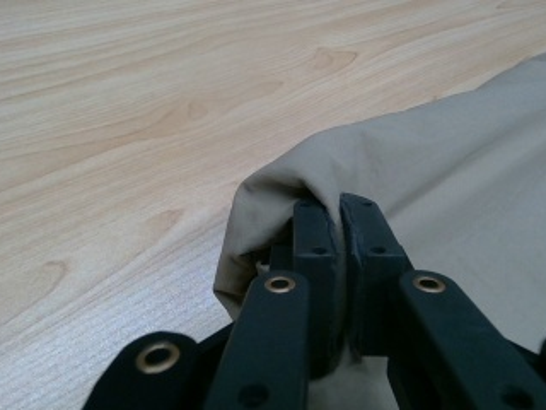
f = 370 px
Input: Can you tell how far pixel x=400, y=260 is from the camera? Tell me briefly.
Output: Its depth is about 0.076 m.
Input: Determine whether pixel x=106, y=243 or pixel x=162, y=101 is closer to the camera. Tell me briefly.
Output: It looks like pixel x=106, y=243 is nearer.
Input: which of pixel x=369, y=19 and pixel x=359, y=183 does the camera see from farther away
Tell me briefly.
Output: Pixel x=369, y=19 sits farther back.
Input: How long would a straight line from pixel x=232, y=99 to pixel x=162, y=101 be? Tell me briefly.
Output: About 0.040 m apart.
